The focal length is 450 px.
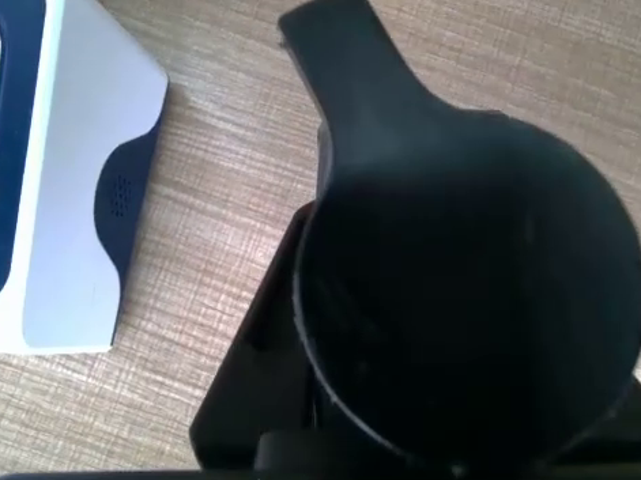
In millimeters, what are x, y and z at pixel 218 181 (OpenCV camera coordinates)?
(-40, -23, 180)

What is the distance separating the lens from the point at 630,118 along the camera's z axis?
17.7 cm

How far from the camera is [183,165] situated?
181mm

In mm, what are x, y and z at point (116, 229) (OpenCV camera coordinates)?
(-72, -4, 162)

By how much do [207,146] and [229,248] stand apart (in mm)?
43

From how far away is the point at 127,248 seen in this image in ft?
0.56

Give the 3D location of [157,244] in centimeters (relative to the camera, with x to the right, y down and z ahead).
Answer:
(-6.3, 0.1, 17.7)

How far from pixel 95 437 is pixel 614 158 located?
0.23m

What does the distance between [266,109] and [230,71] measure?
0.073ft

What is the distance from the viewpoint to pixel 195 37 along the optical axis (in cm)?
18.8

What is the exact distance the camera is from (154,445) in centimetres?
16.9

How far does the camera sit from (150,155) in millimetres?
179

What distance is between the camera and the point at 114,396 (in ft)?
0.56

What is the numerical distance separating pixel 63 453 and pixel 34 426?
15 millimetres

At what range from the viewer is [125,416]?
171 millimetres

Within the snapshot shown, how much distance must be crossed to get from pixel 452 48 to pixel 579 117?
0.06 m

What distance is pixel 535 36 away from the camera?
183 mm

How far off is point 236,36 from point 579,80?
0.15 m
